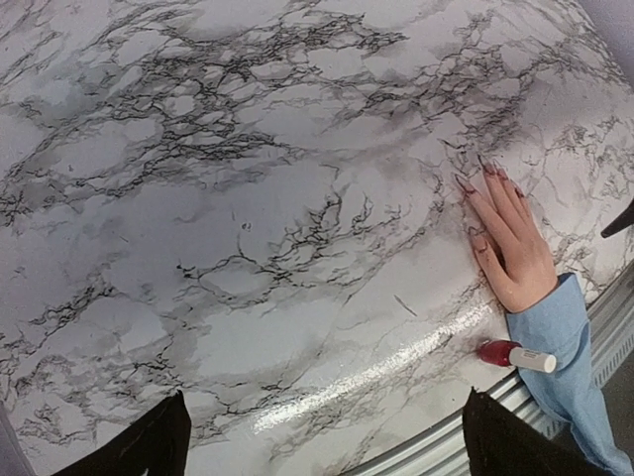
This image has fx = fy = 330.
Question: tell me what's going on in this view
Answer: a marble-patterned surface fills most of the view, with gray veins running across it. on the right there's a hand with long nails and a light blue sleeve, along with a small red and white bottle. dark gripper tips poke in along the bottom edge.

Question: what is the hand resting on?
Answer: the marble-patterned surface

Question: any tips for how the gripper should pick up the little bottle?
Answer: close gently around its sides and go slowly so you don't bump the arm right by it.

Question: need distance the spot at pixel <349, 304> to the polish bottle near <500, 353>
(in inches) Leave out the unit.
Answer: 5.7

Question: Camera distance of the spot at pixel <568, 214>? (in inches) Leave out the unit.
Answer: 13.3

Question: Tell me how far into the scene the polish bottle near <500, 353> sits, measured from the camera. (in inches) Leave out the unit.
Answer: 10.2

